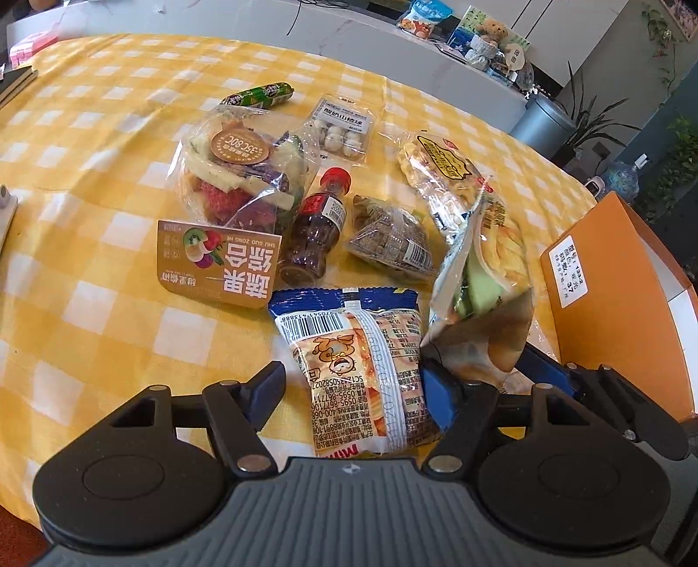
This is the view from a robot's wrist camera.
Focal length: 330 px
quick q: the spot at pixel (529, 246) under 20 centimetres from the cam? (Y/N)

N

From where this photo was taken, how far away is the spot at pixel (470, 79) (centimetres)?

Approximately 118.9 centimetres

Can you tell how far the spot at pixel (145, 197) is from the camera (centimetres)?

Approximately 18.2 centimetres

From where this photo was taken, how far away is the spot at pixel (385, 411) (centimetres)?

Approximately 13.9 centimetres

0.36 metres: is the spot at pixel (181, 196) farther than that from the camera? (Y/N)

N

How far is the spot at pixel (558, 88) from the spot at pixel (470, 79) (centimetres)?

Approximately 67.9 centimetres

